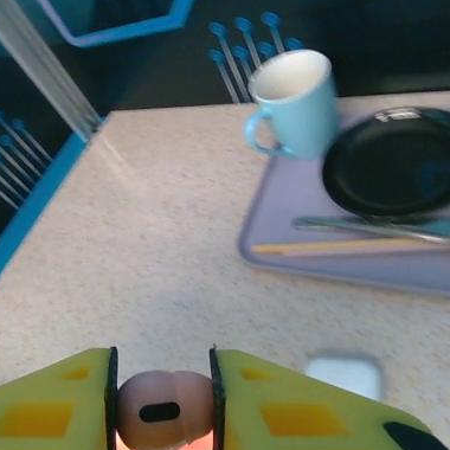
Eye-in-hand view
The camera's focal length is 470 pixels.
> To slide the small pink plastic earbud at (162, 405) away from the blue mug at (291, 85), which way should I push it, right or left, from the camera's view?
left
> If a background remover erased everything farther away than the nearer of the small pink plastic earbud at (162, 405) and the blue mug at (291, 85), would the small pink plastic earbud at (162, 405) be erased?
no
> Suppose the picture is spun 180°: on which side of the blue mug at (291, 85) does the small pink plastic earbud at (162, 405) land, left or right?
right
